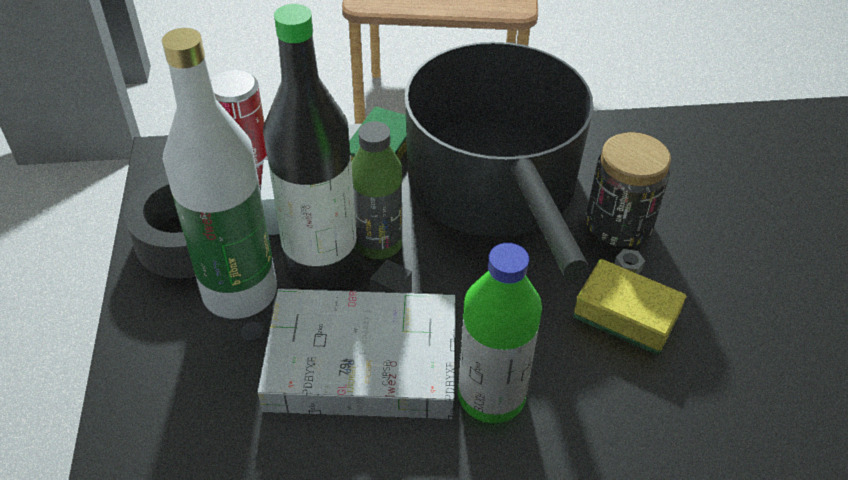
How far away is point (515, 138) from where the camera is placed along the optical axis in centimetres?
103.6

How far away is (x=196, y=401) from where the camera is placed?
0.788 meters

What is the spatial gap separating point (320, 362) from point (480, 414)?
15.2 cm

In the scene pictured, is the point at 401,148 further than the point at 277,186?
Yes

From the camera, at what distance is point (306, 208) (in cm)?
78.9

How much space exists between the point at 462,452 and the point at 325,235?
23.8 centimetres

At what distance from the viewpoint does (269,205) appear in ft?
2.946

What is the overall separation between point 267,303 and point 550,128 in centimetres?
40.0

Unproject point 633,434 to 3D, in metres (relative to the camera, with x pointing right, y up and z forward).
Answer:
(0.188, -0.174, 0.769)

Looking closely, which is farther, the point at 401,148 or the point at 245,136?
the point at 401,148

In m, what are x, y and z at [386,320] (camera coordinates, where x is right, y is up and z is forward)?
(-0.035, -0.076, 0.813)

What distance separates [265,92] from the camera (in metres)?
2.437

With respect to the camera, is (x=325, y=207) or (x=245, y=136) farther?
(x=325, y=207)

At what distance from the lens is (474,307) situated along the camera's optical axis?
0.685 m

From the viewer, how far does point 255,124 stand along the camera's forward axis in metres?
0.911

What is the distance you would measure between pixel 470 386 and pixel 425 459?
7.5 centimetres

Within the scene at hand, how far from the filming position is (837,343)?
840 mm
